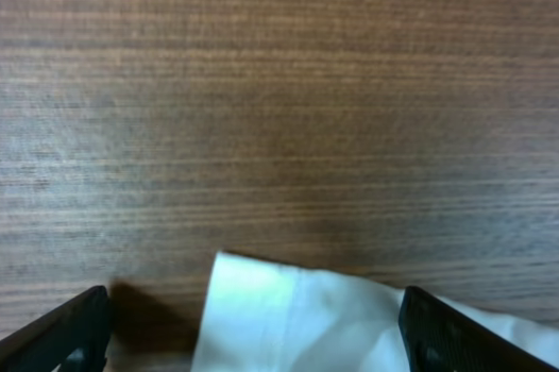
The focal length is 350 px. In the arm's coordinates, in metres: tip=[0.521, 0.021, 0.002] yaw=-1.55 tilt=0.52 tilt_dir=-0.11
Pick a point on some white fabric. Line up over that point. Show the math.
White fabric: at (297, 319)
Where the gripper would land: (253, 294)
Error right in the image ≈ 0.014 m
Error up in the image ≈ -0.008 m
Image right, in the arm's axes = (cos(yaw), sin(yaw)) = (cos(-1.55), sin(-1.55)) = (0.021, -1.000)
Image up, in the arm's axes = (-sin(yaw), cos(yaw)) = (1.000, 0.021)
Move = error right × image right + error up × image up = 0.014 × (0.021, -1.000) + (-0.008) × (1.000, 0.021) = (-0.008, -0.014) m
Goal = tip + move = (0.521, 0.021) + (-0.008, -0.014) = (0.513, 0.007) m
Length of the move = √((-0.008)² + (-0.014)²) = 0.016 m
Already lined up (within 0.02 m)? 0.016 < 0.02, so yes
